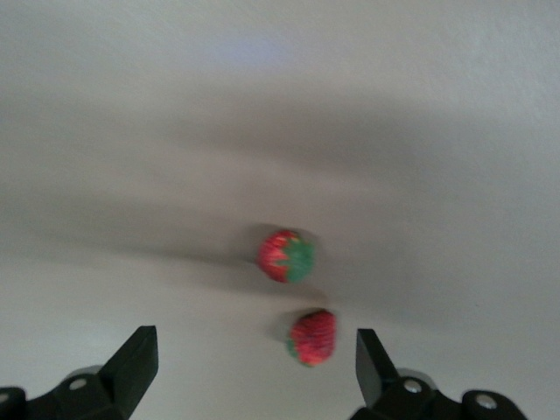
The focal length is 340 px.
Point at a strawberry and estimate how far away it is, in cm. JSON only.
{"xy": [284, 257], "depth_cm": 19.0}
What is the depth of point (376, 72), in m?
0.175
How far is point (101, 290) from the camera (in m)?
0.226
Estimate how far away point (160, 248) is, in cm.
21.5
